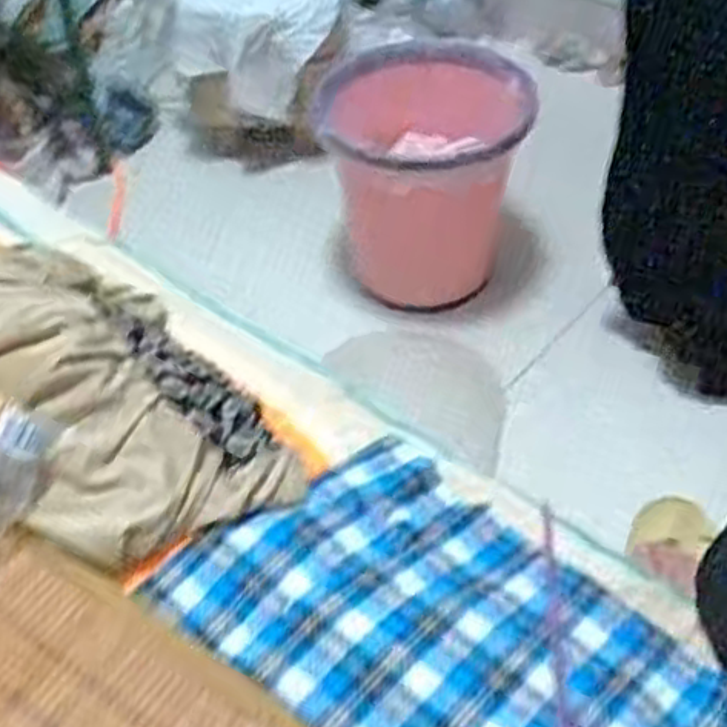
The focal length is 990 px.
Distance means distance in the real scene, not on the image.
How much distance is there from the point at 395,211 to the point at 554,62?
57.5 centimetres

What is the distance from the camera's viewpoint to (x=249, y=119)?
4.852 feet

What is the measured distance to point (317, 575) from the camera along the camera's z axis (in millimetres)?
549

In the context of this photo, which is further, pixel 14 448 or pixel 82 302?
pixel 82 302

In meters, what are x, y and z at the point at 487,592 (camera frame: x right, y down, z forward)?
(0.067, 0.124, 0.556)

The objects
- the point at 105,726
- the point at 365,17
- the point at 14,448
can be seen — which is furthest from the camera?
the point at 365,17

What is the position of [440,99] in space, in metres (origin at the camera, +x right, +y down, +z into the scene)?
(0.099, -0.342, 1.274)

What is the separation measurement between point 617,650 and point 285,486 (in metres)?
0.200

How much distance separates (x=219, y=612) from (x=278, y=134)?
42.12 inches

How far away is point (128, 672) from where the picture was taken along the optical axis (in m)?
0.506

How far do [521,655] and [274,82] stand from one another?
42.98 inches

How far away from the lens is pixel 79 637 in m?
0.519

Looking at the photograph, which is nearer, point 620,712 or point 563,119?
point 620,712

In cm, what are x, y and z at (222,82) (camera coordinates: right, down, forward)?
(-20.9, -41.7, 143.7)

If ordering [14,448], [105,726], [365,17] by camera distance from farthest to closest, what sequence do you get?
[365,17]
[14,448]
[105,726]

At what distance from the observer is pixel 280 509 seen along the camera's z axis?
0.575 metres

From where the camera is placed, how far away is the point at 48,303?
2.044 ft

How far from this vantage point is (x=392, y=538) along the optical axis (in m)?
0.578

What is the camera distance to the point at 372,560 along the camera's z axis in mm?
563

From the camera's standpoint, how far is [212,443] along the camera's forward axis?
58.8 centimetres

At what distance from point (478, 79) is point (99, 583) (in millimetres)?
881

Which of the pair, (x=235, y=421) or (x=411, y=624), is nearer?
(x=411, y=624)

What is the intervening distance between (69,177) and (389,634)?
117.9 centimetres
